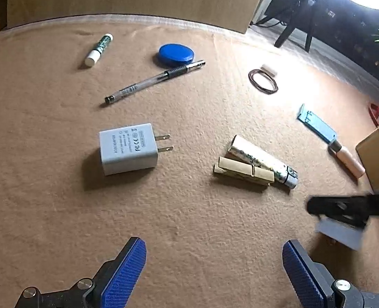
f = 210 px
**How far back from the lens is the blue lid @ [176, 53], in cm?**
approximately 27.1 cm

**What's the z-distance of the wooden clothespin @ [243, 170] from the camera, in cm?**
approximately 19.3 cm

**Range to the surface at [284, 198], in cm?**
approximately 20.0 cm

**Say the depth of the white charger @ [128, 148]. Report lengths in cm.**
approximately 16.6 cm

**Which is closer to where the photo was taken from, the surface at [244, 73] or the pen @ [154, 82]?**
the pen @ [154, 82]

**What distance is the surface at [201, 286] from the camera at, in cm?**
approximately 14.0 cm

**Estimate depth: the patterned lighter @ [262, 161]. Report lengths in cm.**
approximately 20.5 cm

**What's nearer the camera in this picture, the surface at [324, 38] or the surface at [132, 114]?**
the surface at [132, 114]

